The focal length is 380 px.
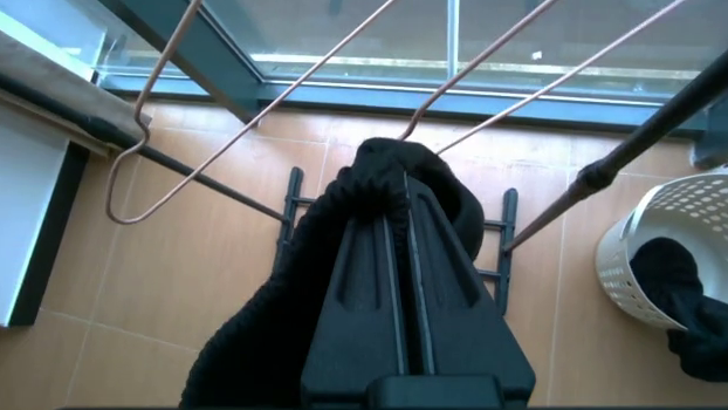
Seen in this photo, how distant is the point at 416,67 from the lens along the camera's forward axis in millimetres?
1249

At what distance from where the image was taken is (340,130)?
1.393m

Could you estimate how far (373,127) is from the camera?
4.488ft

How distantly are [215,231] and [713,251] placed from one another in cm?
156.9

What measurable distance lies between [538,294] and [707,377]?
409mm

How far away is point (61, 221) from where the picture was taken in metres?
1.554

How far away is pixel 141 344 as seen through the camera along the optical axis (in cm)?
137.3

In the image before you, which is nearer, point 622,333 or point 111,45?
point 622,333

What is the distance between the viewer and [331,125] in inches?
55.28

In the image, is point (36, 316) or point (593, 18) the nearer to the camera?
point (593, 18)

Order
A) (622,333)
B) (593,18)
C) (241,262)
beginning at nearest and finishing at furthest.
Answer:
(593,18)
(622,333)
(241,262)

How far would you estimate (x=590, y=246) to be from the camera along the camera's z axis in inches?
44.79

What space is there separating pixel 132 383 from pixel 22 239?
2.367 feet

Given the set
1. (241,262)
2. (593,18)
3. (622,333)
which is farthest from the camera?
(241,262)

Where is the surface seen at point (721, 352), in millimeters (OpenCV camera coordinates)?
(716, 294, 748)

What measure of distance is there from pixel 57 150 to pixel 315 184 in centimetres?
112.8

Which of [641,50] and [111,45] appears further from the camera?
[111,45]

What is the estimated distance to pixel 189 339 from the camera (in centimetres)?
134.3

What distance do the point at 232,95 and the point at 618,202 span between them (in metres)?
1.291

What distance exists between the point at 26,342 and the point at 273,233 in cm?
110.5

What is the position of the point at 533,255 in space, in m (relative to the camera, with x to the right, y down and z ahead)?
(0.524, 0.158, 1.166)

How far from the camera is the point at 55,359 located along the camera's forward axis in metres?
1.429

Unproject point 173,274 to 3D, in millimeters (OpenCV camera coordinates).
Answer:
(-717, 263, 1410)
